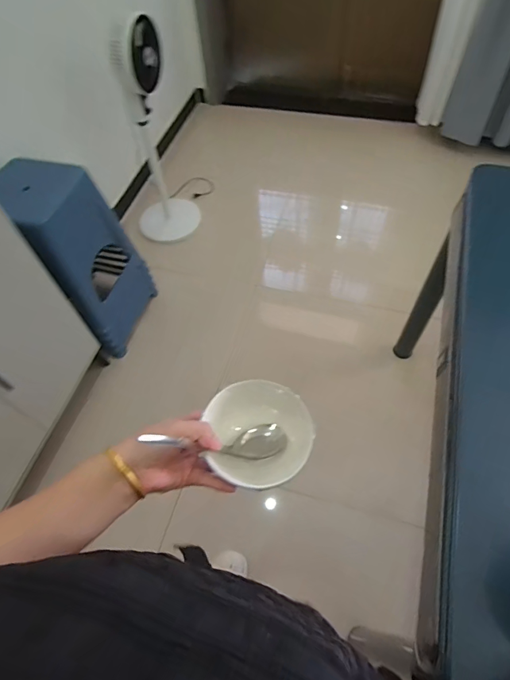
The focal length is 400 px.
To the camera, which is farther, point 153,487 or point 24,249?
point 24,249

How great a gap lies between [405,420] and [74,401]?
46.93 inches

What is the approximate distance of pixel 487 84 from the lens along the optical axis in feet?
6.194

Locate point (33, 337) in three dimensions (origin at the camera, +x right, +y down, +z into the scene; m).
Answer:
(-0.662, -0.008, 1.204)

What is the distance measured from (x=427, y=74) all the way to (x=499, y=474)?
2054mm

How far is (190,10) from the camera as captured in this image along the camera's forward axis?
2.298 m

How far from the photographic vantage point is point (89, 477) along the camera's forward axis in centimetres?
35.7

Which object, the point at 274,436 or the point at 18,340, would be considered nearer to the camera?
the point at 274,436

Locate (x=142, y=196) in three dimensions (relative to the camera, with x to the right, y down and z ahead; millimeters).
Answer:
(-598, -767, 2151)

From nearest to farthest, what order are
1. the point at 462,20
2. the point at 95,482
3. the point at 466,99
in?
the point at 95,482 → the point at 462,20 → the point at 466,99

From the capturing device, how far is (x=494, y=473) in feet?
2.541

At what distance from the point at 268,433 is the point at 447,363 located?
0.433 metres

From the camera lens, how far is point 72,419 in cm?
141.4

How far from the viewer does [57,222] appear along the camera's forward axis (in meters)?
1.181

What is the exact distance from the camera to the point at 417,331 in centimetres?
139.0

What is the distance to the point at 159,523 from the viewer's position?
1.216 metres

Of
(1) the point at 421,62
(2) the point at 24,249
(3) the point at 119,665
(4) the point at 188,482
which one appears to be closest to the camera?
(3) the point at 119,665

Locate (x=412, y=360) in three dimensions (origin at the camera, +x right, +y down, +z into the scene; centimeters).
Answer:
(59.4, 7.7, 152.7)

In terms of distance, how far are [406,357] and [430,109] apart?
1421mm

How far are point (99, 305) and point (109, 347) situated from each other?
0.179 meters

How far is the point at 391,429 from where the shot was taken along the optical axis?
1.533 metres

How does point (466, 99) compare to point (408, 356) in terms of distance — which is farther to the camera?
point (466, 99)

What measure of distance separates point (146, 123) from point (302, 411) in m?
1.624
